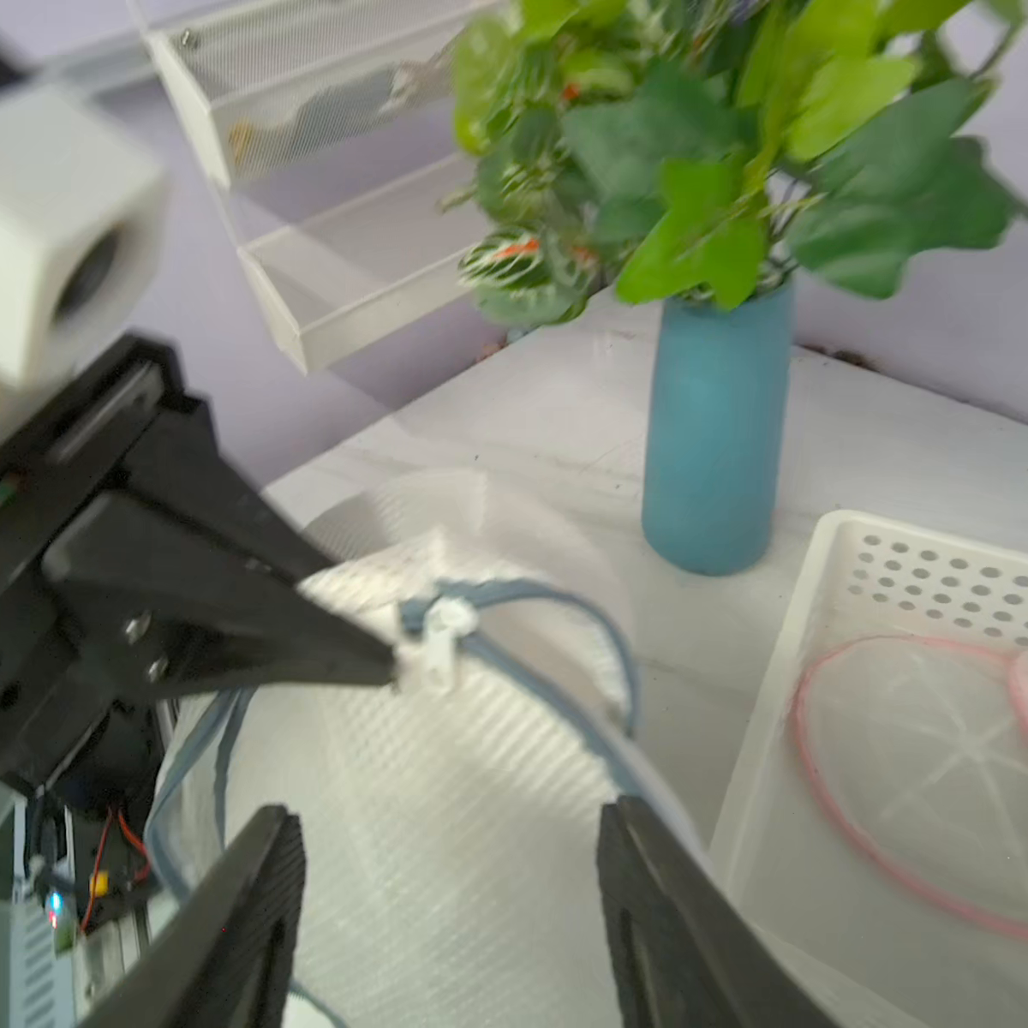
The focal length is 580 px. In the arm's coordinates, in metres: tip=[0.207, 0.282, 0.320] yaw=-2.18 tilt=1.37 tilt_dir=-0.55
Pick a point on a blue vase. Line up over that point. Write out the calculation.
Blue vase: pixel (726, 351)
Where the gripper would land: (530, 980)
Gap right in the picture ≈ 0.146 m
Gap up in the picture ≈ 0.281 m
Picture right, in the arm's axes = (cos(yaw), sin(yaw)) = (cos(-2.18), sin(-2.18)) = (-0.572, -0.820)
Picture up, in the arm's axes = (-sin(yaw), cos(yaw)) = (0.820, -0.572)
Move = gap right × picture right + gap up × picture up = 0.146 × (-0.572, -0.820) + 0.281 × (0.820, -0.572) = (0.147, -0.280) m
Target = tip + move = (0.207, 0.282) + (0.147, -0.280) = (0.354, 0.002) m
Distance to move = √(0.147² + (-0.280)²) = 0.316 m
Lined up before moving (within 0.02 m)? 0.316 ≥ 0.02, so no
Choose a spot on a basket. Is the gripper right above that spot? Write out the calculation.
Basket: pixel (886, 958)
Where the gripper would land: (530, 980)
Gap right in the picture ≈ 0.149 m
Gap up in the picture ≈ 0.053 m
Picture right, in the arm's axes = (cos(yaw), sin(yaw)) = (cos(-2.18), sin(-2.18)) = (-0.572, -0.820)
Picture up, in the arm's axes = (-sin(yaw), cos(yaw)) = (0.820, -0.572)
Move = gap right × picture right + gap up × picture up = 0.149 × (-0.572, -0.820) + 0.053 × (0.820, -0.572) = (-0.042, -0.152) m
Target = tip + move = (0.207, 0.282) + (-0.042, -0.152) = (0.165, 0.130) m
Distance to move = √((-0.042)² + (-0.152)²) = 0.158 m
Lined up (within 0.02 m)? 0.158 ≥ 0.02, so no
